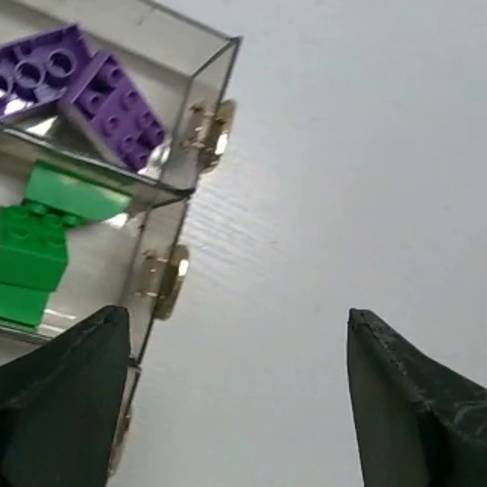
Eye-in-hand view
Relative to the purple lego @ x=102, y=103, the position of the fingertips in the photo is lower.
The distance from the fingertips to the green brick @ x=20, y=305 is 15.7 centimeters.
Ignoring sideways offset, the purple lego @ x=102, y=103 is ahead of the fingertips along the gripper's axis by 14.5 centimeters.
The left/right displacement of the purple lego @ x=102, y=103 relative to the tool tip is 6.7 centimeters left.
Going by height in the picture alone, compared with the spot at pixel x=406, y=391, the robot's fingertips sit higher.
